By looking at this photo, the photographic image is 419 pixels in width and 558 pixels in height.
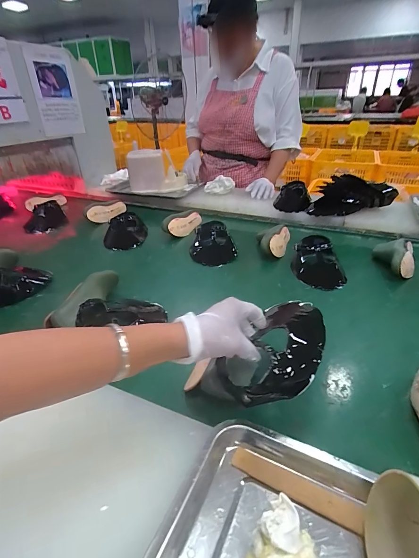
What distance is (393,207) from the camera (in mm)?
995

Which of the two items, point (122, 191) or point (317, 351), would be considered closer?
point (317, 351)

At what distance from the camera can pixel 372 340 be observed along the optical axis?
1.882ft

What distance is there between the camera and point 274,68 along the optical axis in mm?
1121

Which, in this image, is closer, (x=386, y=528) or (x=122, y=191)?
(x=386, y=528)

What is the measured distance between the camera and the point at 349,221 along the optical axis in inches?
39.22

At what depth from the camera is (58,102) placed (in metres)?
1.279

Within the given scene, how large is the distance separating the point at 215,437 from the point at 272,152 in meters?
1.191

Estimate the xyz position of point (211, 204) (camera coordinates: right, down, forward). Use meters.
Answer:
(0.009, -0.308, 1.235)

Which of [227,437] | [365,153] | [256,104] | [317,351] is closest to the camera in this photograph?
[227,437]

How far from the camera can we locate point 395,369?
0.511 metres

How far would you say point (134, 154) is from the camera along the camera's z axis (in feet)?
3.966

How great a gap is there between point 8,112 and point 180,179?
66.5 cm

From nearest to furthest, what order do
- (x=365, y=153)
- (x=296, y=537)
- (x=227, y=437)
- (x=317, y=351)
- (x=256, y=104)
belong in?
(x=296, y=537), (x=227, y=437), (x=317, y=351), (x=256, y=104), (x=365, y=153)

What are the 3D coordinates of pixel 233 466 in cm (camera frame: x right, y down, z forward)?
(2.7, 21.0, 33.5)

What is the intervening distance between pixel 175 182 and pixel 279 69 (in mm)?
580

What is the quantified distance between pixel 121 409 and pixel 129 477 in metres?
0.095

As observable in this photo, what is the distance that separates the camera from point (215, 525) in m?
0.291

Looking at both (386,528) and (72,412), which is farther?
(72,412)

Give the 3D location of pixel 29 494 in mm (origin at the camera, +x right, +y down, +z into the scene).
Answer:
(-196, 236, 328)

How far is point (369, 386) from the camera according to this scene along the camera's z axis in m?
0.488

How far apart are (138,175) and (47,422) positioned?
1.190 m

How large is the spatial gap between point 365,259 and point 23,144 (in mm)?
1279
